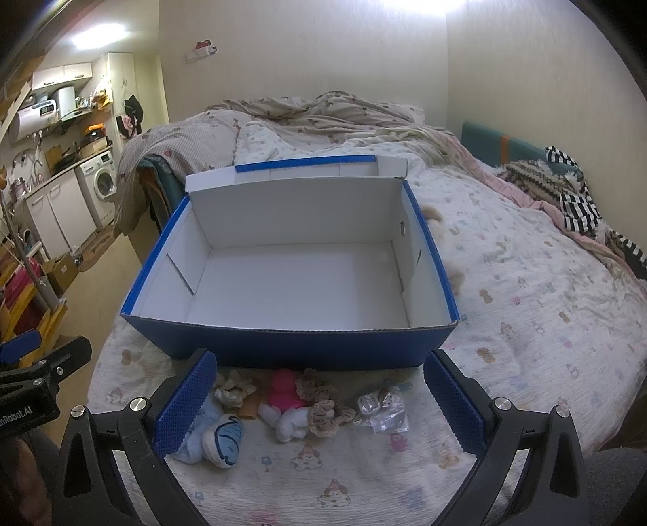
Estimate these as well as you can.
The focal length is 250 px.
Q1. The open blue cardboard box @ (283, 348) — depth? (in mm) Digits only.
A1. 220

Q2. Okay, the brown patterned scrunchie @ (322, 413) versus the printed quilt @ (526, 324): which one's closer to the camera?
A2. brown patterned scrunchie

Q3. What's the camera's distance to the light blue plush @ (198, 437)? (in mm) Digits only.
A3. 188

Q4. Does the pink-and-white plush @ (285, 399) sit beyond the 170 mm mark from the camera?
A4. yes

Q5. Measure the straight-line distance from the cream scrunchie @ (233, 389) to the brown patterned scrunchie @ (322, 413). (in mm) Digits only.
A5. 102

